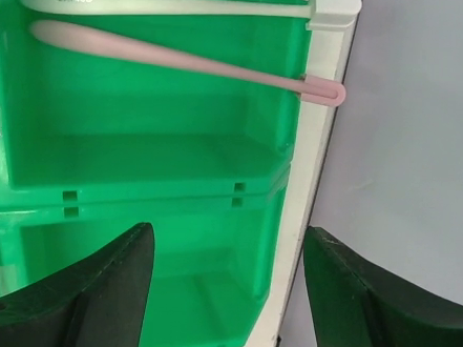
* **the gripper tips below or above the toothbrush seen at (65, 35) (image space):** Below.
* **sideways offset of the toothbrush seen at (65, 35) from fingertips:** Left 9.1 cm.
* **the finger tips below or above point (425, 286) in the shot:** Above.
